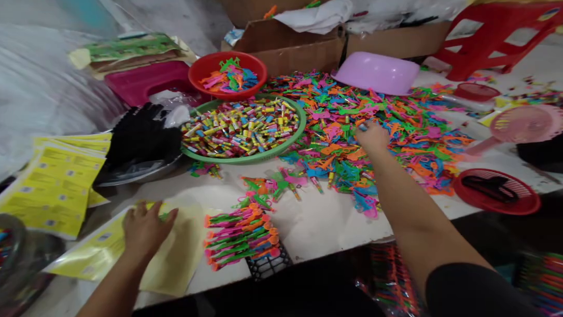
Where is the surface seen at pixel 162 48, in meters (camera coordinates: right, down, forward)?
(-0.335, -0.412, 0.471)

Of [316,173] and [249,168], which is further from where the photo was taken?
[249,168]

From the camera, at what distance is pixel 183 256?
373 mm

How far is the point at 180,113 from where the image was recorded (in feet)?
1.605

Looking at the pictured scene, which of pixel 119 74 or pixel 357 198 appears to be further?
pixel 119 74

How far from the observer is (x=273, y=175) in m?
0.474

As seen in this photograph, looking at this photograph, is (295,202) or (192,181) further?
(192,181)

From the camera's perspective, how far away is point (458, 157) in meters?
0.449

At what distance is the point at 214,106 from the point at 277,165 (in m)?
0.329

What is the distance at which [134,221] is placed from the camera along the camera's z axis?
338mm

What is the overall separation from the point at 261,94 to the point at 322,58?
38.4cm

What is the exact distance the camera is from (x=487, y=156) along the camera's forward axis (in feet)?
1.438

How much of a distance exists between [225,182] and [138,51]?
533 mm

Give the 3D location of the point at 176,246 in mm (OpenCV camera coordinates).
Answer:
(-238, 267, 390)

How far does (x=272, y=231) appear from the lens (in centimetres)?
26.6

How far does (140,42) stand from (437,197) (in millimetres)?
954

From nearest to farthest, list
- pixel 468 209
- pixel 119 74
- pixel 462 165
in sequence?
pixel 468 209
pixel 462 165
pixel 119 74

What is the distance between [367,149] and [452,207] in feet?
0.948

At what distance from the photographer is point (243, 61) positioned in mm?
519

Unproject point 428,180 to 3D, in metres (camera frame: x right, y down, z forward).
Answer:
(0.378, 0.074, 0.409)

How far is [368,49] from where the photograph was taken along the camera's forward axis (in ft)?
2.200

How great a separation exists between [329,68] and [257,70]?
0.411m

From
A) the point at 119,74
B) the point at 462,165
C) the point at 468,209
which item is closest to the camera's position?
the point at 468,209
